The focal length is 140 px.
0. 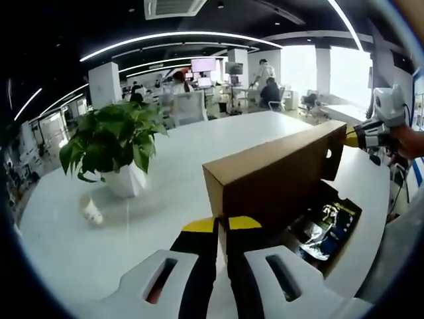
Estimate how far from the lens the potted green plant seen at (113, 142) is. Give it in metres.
0.28m
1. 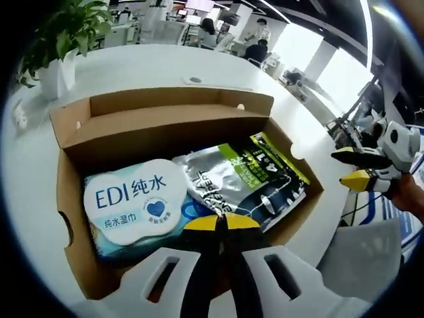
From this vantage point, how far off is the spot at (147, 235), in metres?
0.09m
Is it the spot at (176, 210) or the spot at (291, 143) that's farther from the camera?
The spot at (291, 143)
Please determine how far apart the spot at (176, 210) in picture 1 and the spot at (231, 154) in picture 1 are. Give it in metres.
0.10m
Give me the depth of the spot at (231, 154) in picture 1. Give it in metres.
0.18m
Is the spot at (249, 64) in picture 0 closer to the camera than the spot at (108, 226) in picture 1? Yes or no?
No
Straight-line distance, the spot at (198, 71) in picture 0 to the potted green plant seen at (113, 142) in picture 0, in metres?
3.26m
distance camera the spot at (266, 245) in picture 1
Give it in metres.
0.06m
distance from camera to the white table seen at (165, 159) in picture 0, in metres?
0.59m
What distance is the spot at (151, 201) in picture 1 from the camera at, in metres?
0.11m
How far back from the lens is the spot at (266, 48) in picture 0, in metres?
4.79m
